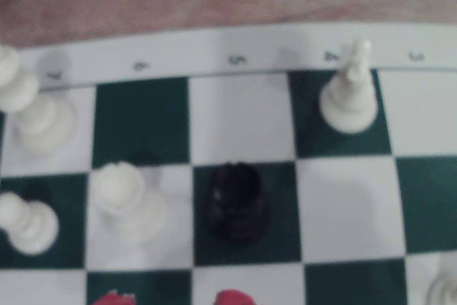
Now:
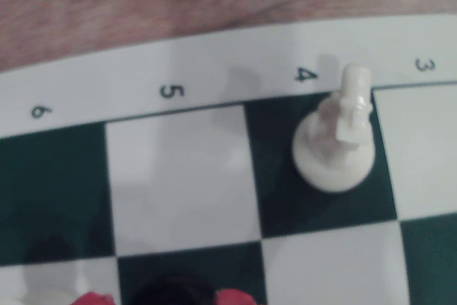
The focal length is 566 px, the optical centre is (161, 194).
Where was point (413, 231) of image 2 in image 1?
[405, 165]
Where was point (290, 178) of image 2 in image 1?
[317, 122]
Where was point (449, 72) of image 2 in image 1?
[434, 63]
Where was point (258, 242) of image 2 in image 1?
[293, 161]
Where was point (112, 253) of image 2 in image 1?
[189, 163]
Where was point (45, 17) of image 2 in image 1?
[146, 4]
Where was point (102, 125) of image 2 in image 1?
[186, 79]
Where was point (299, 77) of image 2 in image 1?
[326, 58]
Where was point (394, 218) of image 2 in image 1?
[389, 154]
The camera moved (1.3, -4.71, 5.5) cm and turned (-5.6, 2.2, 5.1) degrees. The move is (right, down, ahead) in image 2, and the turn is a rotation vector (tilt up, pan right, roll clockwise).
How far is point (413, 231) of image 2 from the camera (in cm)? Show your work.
Match in image 1: (405, 165)
Lens distortion: too large to triangulate
Depth by eye ≈ 13.6 cm
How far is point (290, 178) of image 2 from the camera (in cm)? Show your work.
Match in image 1: (317, 122)
Lens distortion: too large to triangulate
Depth by eye ≈ 14.4 cm
